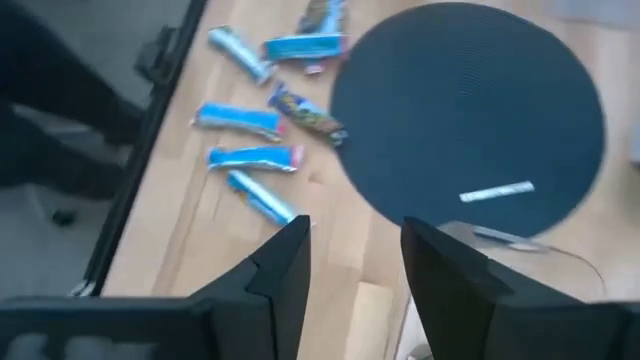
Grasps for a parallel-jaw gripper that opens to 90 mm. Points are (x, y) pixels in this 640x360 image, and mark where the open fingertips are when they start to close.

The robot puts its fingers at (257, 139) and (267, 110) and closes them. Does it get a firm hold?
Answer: Yes

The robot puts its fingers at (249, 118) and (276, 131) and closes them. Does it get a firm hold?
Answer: No

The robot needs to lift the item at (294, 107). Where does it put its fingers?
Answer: [[265, 141], [293, 90]]

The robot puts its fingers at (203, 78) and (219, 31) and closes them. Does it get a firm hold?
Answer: No

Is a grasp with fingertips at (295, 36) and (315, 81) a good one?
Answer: Yes

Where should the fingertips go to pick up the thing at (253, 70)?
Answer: [[261, 40], [278, 87]]

